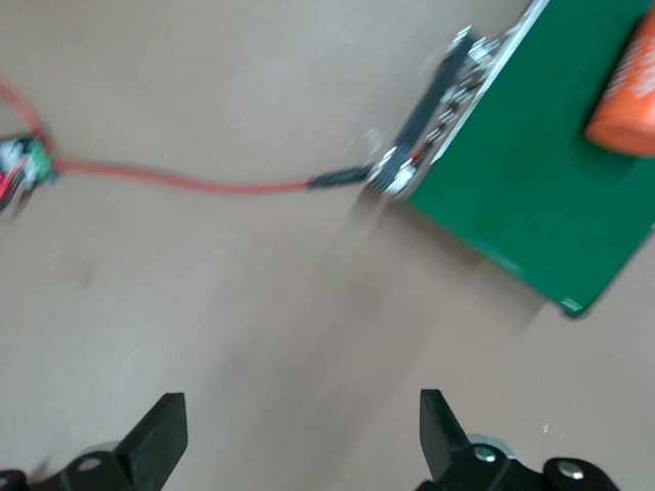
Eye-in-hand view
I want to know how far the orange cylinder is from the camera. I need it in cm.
Roughly 23.1 cm.
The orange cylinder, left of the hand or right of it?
Right.
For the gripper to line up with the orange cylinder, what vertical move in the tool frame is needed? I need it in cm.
12.8 cm up.
